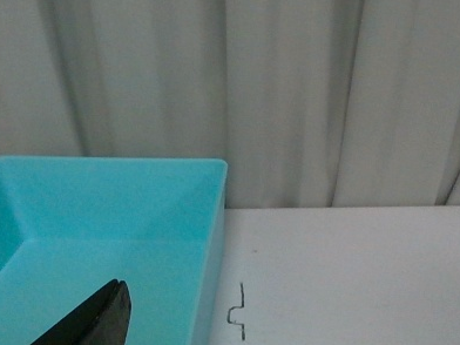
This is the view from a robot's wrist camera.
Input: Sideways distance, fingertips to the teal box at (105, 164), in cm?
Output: 17.2cm to the left
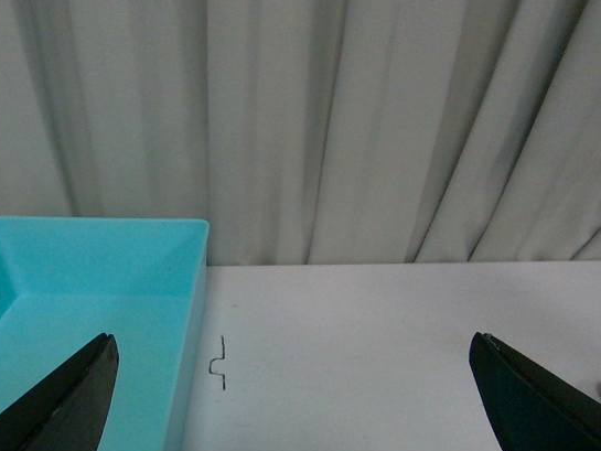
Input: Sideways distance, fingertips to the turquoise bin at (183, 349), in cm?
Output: 5.5cm to the left
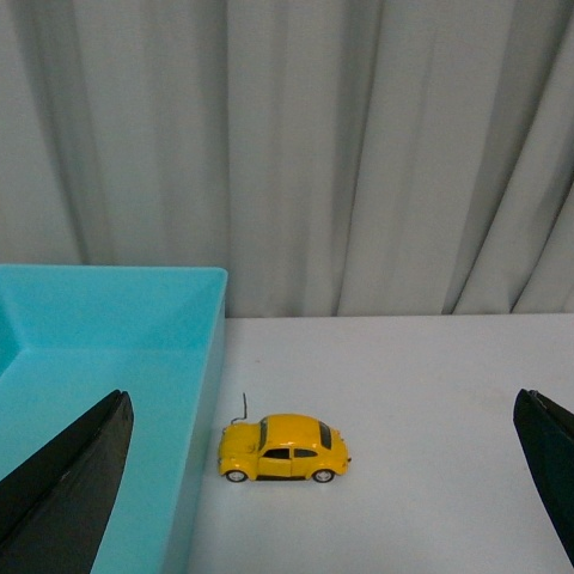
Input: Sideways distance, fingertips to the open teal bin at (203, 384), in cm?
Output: 5.7cm to the left
